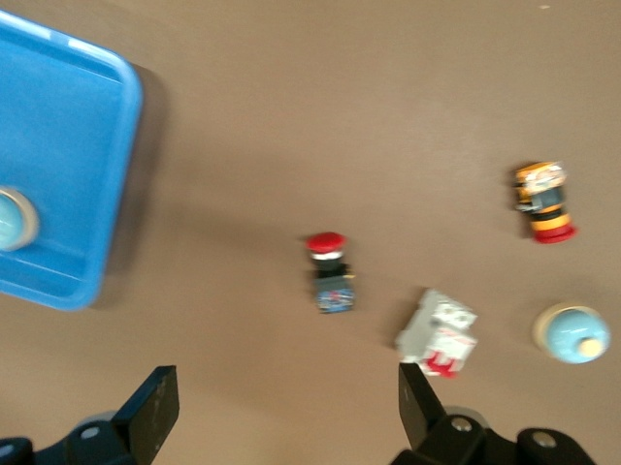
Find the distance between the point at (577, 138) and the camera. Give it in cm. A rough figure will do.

Roughly 37 centimeters from the viewpoint.

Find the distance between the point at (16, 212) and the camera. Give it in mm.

371 millimeters from the camera.

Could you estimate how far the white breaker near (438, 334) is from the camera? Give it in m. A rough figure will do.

I'd say 0.35 meters.

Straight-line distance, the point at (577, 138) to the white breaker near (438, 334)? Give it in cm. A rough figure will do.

roughly 24 centimeters

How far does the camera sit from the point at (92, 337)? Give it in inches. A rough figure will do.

Looks like 17 inches.

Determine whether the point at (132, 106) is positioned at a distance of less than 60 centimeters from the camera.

Yes.

